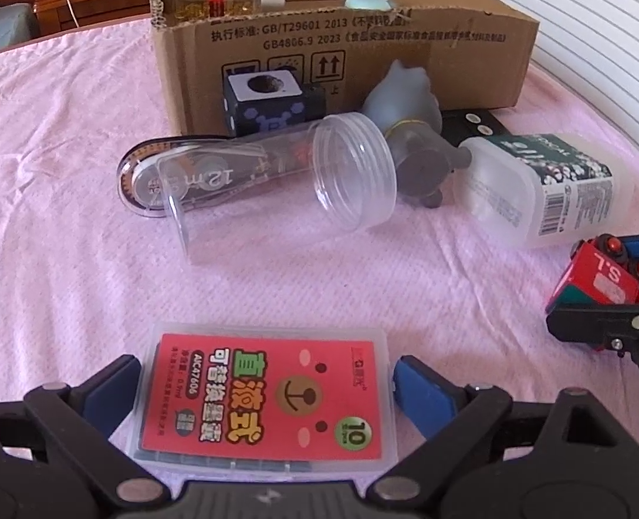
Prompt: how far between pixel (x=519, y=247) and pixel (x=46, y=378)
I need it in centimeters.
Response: approx. 20.9 cm

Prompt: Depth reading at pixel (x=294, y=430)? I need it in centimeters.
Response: approx. 12.8 cm

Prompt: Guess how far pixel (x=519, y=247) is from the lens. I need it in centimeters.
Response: approx. 18.8 cm

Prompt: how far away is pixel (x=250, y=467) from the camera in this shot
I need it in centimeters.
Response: approx. 12.0 cm

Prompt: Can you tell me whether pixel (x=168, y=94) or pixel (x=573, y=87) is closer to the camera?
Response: pixel (x=168, y=94)

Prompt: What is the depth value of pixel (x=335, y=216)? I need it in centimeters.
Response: approx. 19.7 cm

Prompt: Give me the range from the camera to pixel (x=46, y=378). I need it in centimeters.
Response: approx. 13.9 cm

